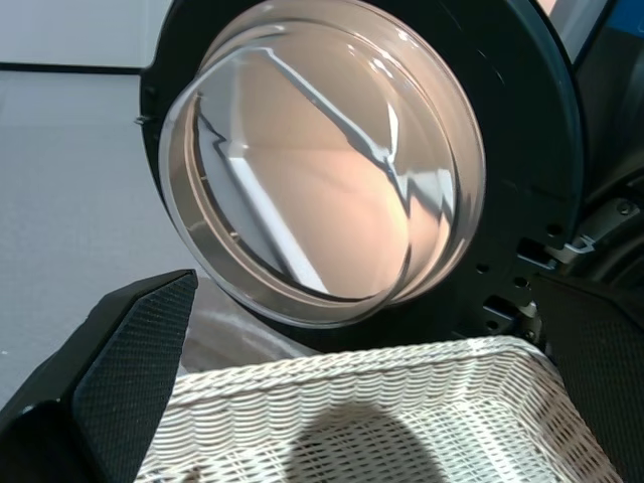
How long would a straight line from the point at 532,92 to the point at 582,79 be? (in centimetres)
6.8 centimetres
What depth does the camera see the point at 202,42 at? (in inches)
13.2 inches
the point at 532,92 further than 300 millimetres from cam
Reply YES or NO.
NO
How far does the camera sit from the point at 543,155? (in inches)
10.5 inches
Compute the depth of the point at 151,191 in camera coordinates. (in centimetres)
91.3 centimetres
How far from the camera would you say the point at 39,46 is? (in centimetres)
123.6 centimetres
